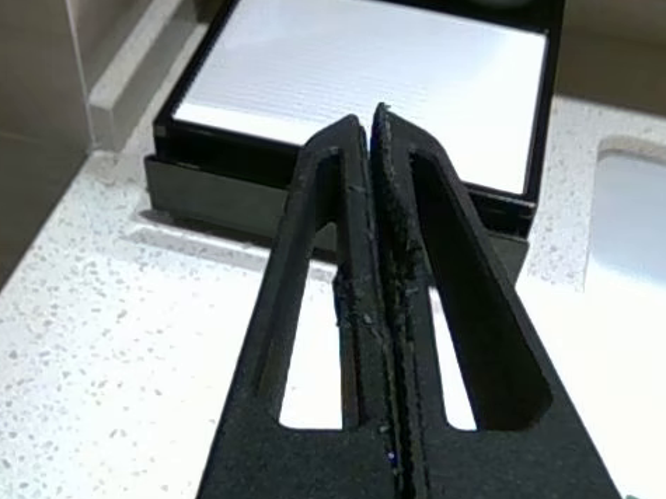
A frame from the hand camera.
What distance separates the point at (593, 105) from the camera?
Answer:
The depth is 0.627 m.
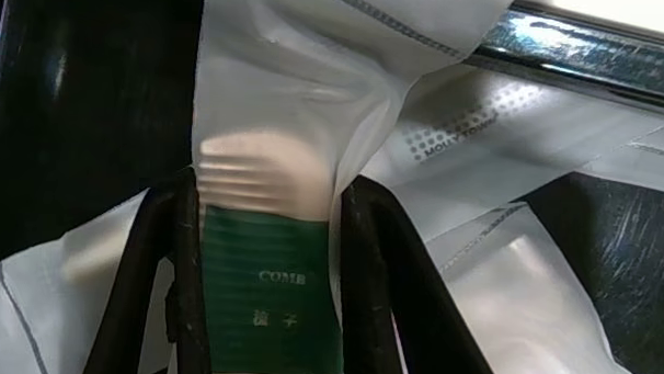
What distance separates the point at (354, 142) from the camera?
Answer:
The depth is 0.131 m.
